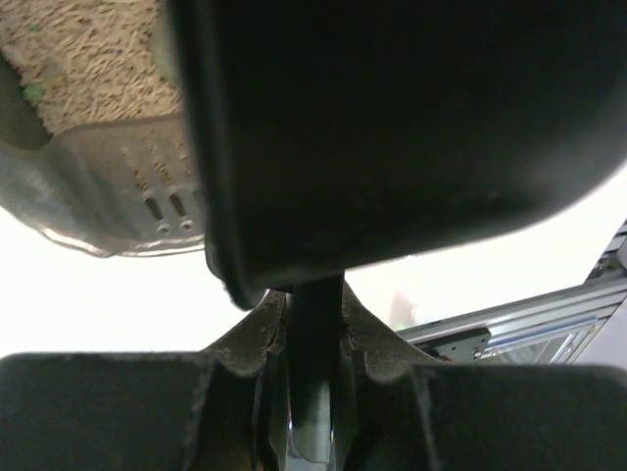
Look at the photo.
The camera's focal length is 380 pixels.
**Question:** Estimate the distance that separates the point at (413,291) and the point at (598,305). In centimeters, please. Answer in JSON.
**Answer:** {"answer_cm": 31.2}

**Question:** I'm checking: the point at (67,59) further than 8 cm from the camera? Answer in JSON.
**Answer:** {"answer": true}

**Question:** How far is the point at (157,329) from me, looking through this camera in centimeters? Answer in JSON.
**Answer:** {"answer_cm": 31.9}

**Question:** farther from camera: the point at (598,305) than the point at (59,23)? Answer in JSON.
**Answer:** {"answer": true}

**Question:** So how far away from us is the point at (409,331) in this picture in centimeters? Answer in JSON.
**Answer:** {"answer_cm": 43.8}

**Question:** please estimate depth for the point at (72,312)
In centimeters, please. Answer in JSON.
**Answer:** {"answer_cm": 28.4}

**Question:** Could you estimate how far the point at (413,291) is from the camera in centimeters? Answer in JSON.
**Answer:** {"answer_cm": 38.3}

